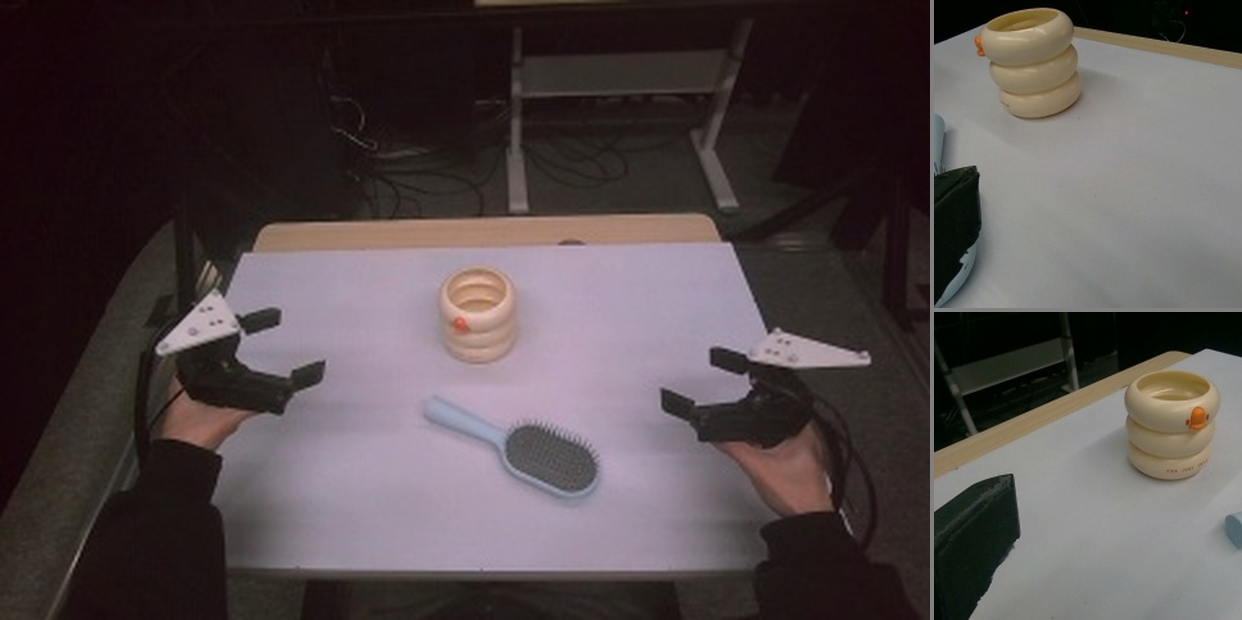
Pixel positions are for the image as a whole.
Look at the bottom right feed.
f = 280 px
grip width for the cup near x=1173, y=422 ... 9.5 cm
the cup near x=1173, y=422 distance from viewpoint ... 27.2 cm
